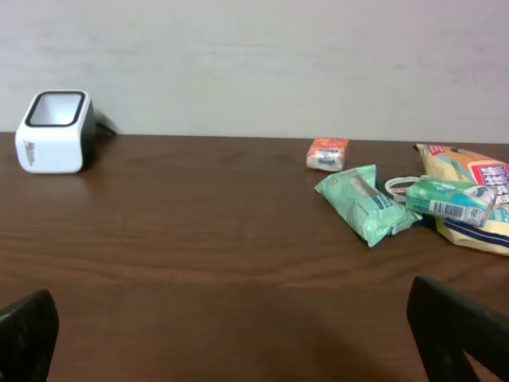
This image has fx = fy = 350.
Query: Determine the axial distance between the fingertips and the green packet seen at <374, 215>.
Result: Around 25.0 centimetres forward.
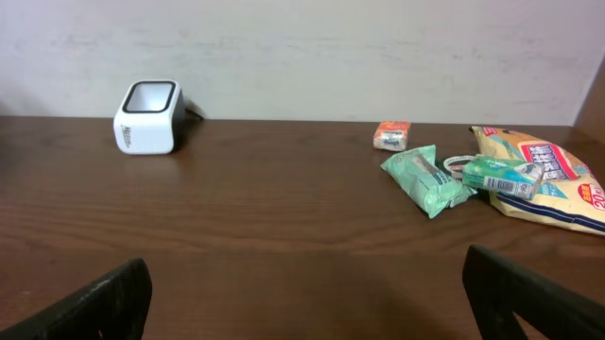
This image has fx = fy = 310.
Query: Determine the axial distance between the fingertips and the teal pouch seen at <433, 189>.
Result: Around 25.1 centimetres forward.
